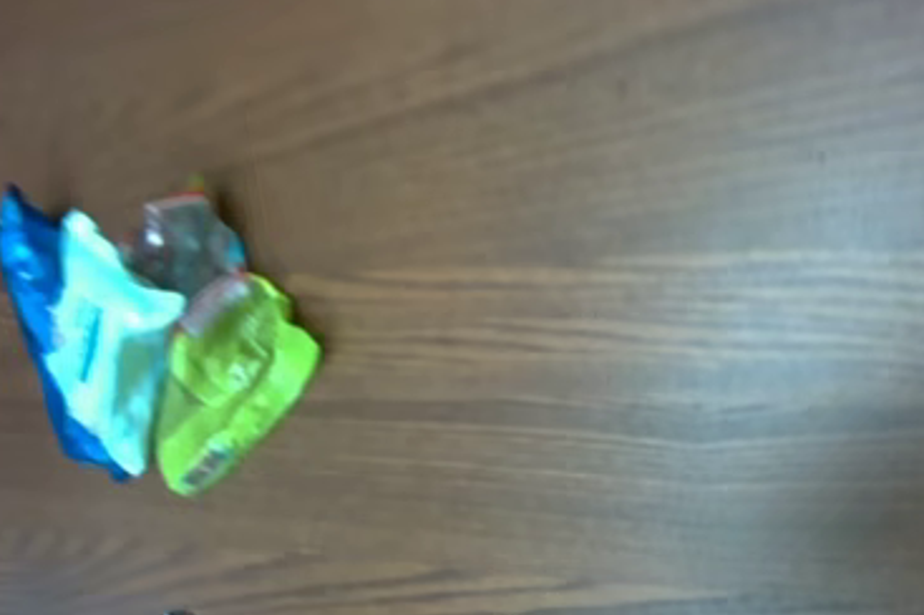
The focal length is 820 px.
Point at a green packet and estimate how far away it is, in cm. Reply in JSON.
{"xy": [245, 359], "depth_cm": 45.4}
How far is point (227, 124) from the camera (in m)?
0.50
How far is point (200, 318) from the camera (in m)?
0.44
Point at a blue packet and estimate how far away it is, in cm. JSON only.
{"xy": [26, 228], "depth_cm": 49.6}
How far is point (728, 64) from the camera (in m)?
0.39
